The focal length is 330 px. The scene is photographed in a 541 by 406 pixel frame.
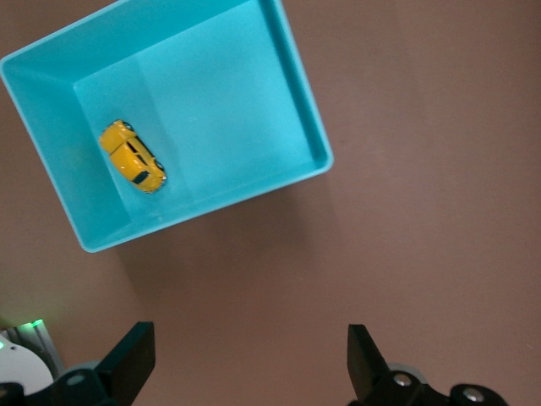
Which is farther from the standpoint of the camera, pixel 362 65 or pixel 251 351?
pixel 251 351

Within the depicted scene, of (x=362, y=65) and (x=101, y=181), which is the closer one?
(x=362, y=65)

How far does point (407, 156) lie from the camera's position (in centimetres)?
43.0

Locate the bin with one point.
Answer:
(304,111)

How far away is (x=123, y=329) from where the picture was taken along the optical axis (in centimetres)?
53.8

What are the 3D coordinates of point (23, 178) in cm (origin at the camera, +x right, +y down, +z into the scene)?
(-39.0, -4.5, 50.7)

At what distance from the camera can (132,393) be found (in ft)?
0.42

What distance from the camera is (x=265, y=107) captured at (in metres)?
0.44

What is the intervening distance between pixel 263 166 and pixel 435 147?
0.23 m

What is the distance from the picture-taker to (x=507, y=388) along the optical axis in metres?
0.48

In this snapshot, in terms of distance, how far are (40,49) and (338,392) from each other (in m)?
0.61

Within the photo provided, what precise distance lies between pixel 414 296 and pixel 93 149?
50.7 cm

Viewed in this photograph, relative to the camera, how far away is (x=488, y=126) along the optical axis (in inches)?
16.18

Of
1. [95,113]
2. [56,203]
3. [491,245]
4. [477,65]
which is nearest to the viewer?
[477,65]

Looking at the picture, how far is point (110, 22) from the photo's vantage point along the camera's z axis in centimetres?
35.5

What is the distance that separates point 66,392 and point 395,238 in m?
0.42

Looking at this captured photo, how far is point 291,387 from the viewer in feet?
1.71

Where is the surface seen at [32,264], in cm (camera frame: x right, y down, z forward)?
(-39.7, 9.5, 53.6)
